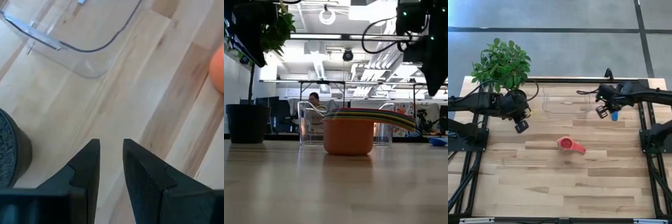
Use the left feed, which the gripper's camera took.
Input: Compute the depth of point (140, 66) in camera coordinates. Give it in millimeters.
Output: ~308 millimeters
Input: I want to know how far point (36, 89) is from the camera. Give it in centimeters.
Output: ~29.5 centimeters
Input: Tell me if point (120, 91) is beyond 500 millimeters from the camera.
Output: No
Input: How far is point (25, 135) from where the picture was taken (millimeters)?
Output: ~267 millimeters
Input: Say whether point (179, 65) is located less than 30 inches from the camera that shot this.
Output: Yes
